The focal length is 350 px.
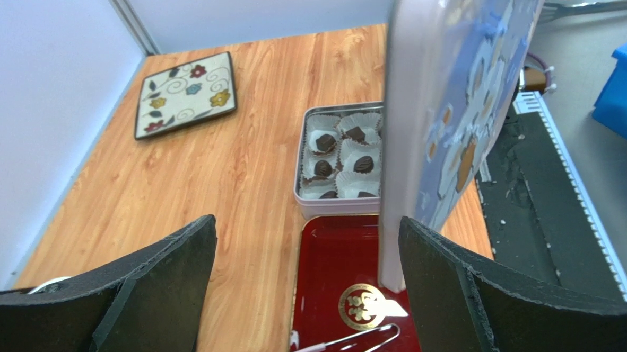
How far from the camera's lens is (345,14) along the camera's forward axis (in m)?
0.794

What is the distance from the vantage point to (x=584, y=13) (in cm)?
65.5

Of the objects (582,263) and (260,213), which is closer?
(582,263)

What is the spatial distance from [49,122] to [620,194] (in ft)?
2.981

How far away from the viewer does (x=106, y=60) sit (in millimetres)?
772

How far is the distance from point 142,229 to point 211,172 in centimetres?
14.3

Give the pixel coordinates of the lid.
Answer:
(450, 110)

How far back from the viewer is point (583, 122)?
51.1cm

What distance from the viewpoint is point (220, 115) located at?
2.198 feet

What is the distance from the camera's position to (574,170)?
467 millimetres

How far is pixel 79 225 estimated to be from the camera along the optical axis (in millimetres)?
577

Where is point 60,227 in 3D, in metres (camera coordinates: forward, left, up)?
(0.581, 0.437, -0.090)

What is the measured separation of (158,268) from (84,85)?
789 millimetres

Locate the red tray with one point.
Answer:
(339, 260)

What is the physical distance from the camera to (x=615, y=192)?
1.436 ft

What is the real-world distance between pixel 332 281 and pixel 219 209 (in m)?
0.219

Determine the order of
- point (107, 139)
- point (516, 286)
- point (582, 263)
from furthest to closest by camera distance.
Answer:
point (107, 139) → point (582, 263) → point (516, 286)

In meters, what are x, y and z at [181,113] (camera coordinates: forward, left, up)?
(0.692, 0.267, 0.126)

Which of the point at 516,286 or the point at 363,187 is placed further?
the point at 363,187
